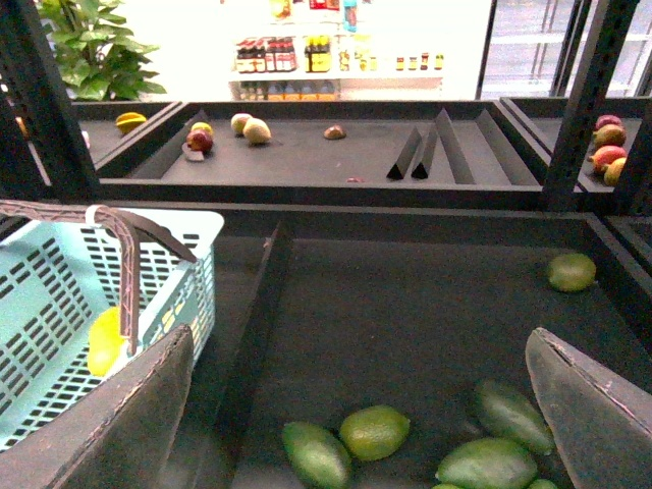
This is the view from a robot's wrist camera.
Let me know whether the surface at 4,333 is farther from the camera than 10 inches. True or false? True.
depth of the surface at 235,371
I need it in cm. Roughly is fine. Around 52 centimetres.
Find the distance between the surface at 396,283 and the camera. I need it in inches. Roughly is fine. Looks like 30 inches.
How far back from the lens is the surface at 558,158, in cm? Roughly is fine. Maybe 81 centimetres.
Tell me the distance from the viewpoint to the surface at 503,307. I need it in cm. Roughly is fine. It's 70 centimetres away.
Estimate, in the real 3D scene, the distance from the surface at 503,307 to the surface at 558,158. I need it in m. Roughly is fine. About 0.35 metres.
